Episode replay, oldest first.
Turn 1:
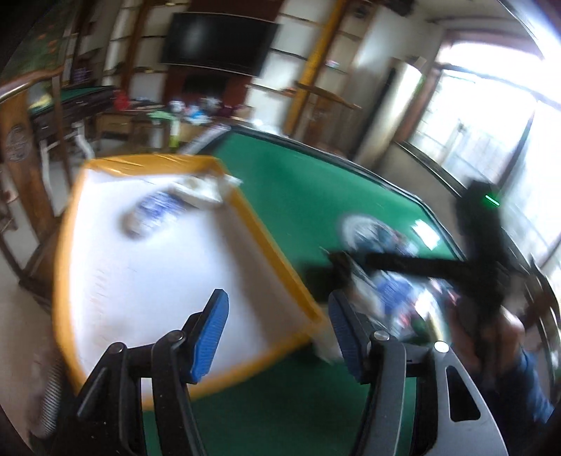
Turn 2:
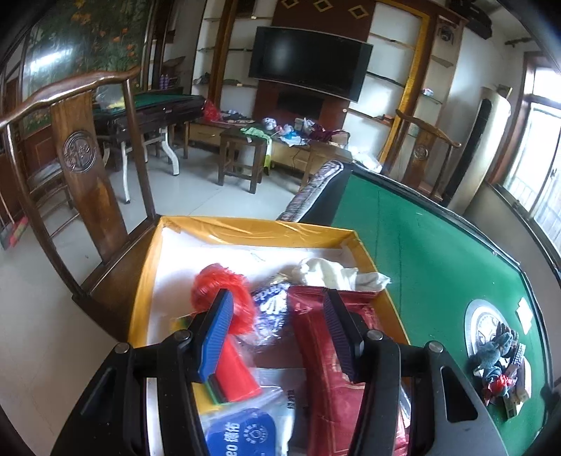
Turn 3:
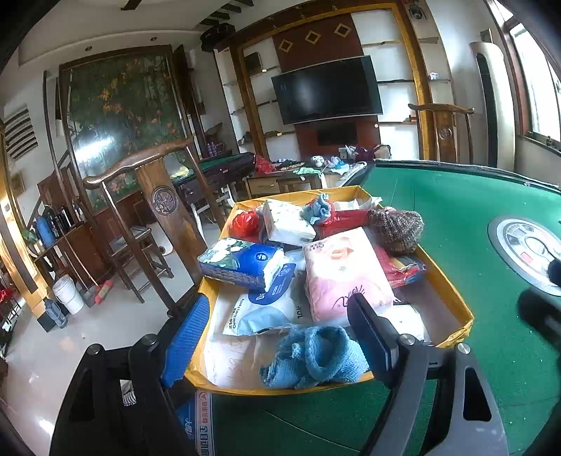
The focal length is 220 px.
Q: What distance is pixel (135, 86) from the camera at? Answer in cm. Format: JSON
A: {"value_cm": 194.5}
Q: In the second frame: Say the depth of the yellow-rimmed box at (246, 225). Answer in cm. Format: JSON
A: {"value_cm": 22.8}
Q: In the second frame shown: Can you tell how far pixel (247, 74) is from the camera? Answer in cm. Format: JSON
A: {"value_cm": 201.0}
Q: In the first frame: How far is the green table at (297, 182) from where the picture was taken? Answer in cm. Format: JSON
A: {"value_cm": 50.4}
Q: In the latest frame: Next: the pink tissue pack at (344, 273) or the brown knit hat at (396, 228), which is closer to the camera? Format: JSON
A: {"value": "pink tissue pack"}
